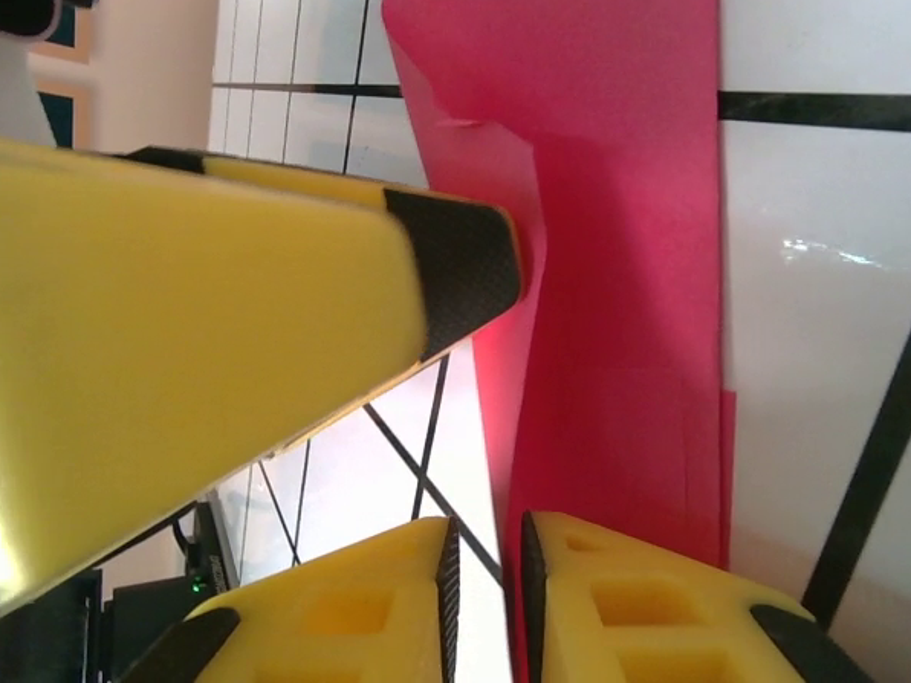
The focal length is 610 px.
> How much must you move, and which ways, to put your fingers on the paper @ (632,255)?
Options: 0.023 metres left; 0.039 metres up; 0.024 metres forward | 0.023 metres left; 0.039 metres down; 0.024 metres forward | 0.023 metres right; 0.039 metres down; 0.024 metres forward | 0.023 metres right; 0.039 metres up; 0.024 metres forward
0.023 metres right; 0.039 metres up; 0.024 metres forward
